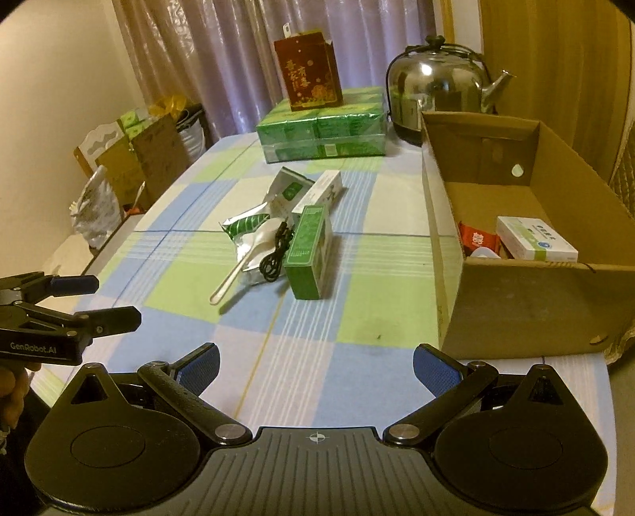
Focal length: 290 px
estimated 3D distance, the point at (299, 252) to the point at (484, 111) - 20.1 inches.
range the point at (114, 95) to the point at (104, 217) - 43.4 inches.
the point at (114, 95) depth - 54.2 inches.
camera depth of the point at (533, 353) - 9.1 inches.
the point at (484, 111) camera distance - 18.9 inches.
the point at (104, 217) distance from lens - 41.0 inches.
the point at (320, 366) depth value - 11.3 inches.
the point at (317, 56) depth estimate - 18.7 inches.
